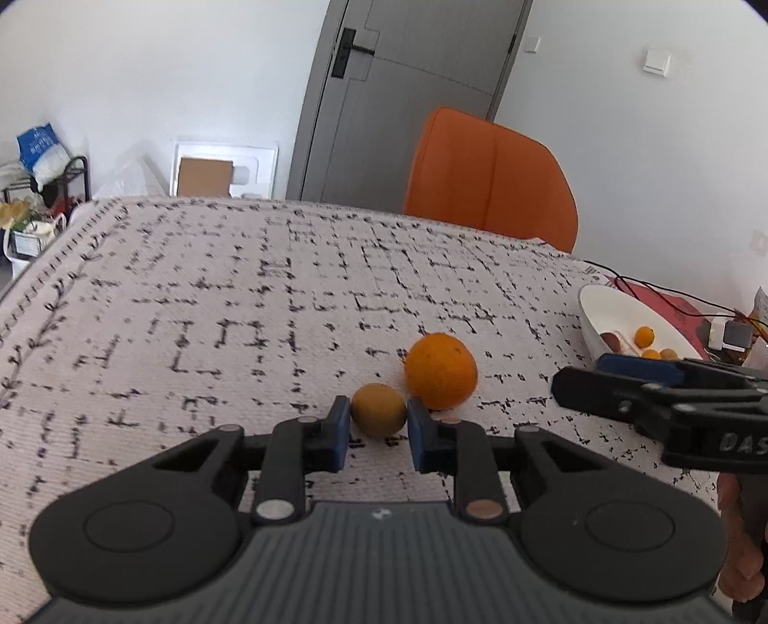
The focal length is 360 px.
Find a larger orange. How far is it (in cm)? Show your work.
Pixel: (441, 369)
Edges: (413, 345), (466, 398)
Size in the image = √((466 − 413)² + (398 − 345)²) = 75 px
Physical size ≈ 4.1 cm
Depth = focal length × physical size ÷ size in the image = 360 × 4.1 ÷ 75 = 19.7 cm
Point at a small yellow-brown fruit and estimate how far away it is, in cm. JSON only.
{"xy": [377, 403], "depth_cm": 14.8}
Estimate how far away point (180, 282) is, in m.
0.22
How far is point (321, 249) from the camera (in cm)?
30.4
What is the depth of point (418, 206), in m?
0.60
